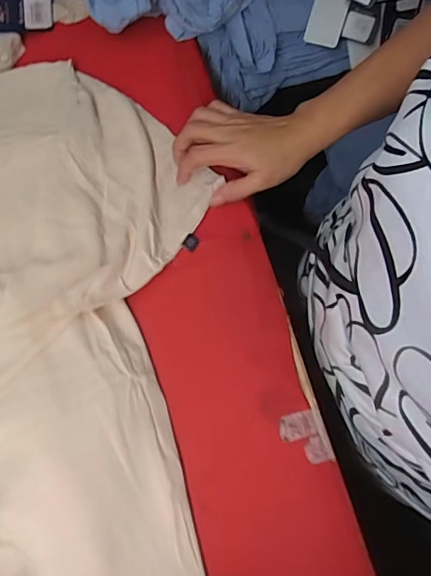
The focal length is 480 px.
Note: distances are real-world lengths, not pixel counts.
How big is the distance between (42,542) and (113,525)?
49 millimetres

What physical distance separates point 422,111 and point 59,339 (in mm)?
311

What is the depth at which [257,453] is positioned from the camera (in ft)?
1.37

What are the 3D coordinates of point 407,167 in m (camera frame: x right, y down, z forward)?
(0.100, -0.064, 0.244)

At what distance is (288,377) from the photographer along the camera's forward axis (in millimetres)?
438

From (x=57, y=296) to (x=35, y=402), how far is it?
8.1 centimetres

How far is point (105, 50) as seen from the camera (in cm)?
51.6

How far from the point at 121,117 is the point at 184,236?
0.16 m

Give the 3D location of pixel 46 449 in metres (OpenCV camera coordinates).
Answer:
(-0.125, 0.113, 0.380)

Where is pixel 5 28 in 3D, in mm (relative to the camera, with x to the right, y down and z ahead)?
(-244, -301, 504)

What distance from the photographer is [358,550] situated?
399 mm

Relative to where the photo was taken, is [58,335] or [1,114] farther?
[1,114]

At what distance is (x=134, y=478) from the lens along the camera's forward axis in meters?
0.39

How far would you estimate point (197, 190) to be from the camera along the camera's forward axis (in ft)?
1.56

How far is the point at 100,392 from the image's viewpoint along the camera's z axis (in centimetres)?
39.5

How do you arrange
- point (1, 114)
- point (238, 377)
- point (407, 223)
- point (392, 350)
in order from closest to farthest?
point (407, 223)
point (392, 350)
point (238, 377)
point (1, 114)

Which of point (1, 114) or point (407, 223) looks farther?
point (1, 114)

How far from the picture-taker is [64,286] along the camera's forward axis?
40.9 centimetres

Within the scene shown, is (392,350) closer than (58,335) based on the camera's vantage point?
Yes

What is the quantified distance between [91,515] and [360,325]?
0.23 meters

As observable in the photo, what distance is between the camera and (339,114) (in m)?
0.42

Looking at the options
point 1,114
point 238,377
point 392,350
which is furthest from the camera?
point 1,114

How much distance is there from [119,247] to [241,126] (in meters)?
0.16
